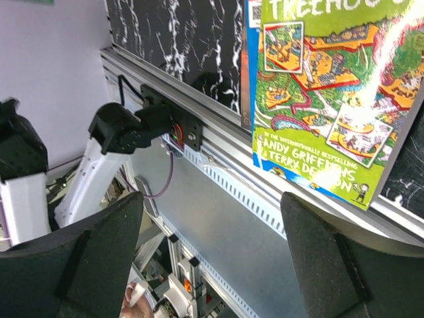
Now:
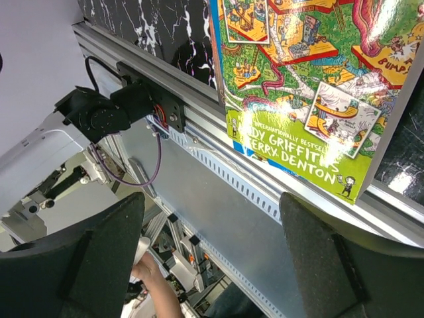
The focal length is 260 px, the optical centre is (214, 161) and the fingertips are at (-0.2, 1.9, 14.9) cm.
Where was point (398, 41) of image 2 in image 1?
[407, 75]
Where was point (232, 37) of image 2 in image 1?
[268, 66]
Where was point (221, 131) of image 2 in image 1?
[237, 150]
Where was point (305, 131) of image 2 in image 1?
[327, 145]
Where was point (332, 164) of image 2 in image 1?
[349, 173]
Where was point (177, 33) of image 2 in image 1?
[207, 62]
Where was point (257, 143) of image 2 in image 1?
[280, 156]
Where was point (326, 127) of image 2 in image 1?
[345, 141]
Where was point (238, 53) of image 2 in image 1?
[272, 79]
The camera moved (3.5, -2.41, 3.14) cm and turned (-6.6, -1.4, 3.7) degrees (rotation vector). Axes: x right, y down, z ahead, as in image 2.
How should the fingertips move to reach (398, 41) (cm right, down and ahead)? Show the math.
In image 1: (407, 75)
Lens distortion: small
With the camera's turn undone = (407, 75) rotated by (6.6, 1.4, -3.7) degrees = (420, 25)
Shift in x = 420 − 398 = 22 px
Pixels from centre = 420 − 214 = 206 px
Depth = (focal length × move right − pixels from centre × move ahead) ÷ shift = (260 × 3.5 − 206 × 3.14) ÷ 22 = (910 − 646.84) ÷ 22 = 263.16 ÷ 22 = 12.0 cm
Right of the camera = (x − centre x) × depth ÷ focal length = (398 − 214) × 12.0 ÷ 260 = 8.5 cm
Down from the camera = (y − centre y) × depth ÷ focal length = (41 − 161) × 12.0 ÷ 260 = -5.5 cm
From the fingertips = (right, down, depth) − fingertips = (8.5, -5.5, 12.0) − (-0.2, 1.9, 14.9) = (8.7, -7.4, -2.9) cm
Between the fingers? no
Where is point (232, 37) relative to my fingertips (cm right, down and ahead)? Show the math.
In image 1: (268, 66)
Lens distortion: small
With the camera's turn undone = (268, 66) rotated by (6.6, 1.4, -3.7) degrees = (270, 26)
Shift in x = 270 − 232 = 38 px
Pixels from centre = 270 − 214 = 56 px
Depth = (focal length × move right − pixels from centre × move ahead) ÷ shift = (260 × 3.5 − 56 × 3.14) ÷ 38 = (910 − 175.84) ÷ 38 = 734.16 ÷ 38 = 19.3 cm
Right of the camera = (x − centre x) × depth ÷ focal length = (232 − 214) × 19.3 ÷ 260 = 1.3 cm
Down from the camera = (y − centre y) × depth ÷ focal length = (37 − 161) × 19.3 ÷ 260 = -9.2 cm
From the fingertips = (right, down, depth) − fingertips = (1.3, -9.2, 19.3) − (-0.2, 1.9, 14.9) = (1.5, -11.1, 4.4) cm
Between the fingers? no
